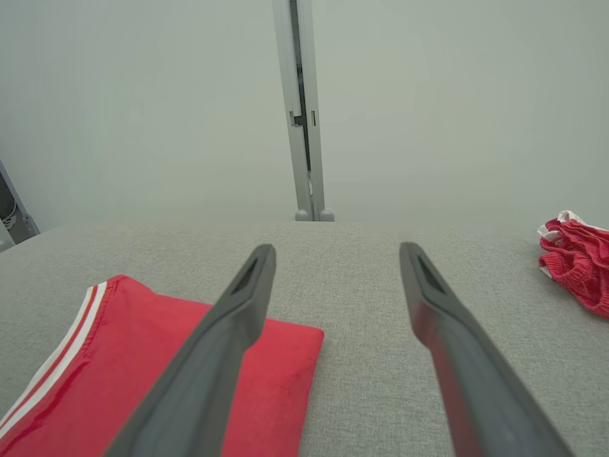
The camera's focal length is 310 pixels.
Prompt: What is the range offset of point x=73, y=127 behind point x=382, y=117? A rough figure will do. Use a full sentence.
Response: The depth gap between point x=382, y=117 and the farther point x=73, y=127 is 20 centimeters.

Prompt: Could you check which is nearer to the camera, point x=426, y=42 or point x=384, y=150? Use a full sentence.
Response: In this photo, of point x=426, y=42 and point x=384, y=150, the one closer to the camera is point x=426, y=42.

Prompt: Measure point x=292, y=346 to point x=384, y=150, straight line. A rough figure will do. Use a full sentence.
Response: The direct distance between point x=292, y=346 and point x=384, y=150 works out to 62 centimeters.

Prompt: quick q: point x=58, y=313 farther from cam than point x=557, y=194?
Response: No.

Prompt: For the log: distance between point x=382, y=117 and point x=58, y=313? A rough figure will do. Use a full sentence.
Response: The direct distance between point x=382, y=117 and point x=58, y=313 works out to 68 centimeters.

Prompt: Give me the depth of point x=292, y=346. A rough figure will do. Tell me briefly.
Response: The z-distance from the camera to point x=292, y=346 is 25 centimeters.

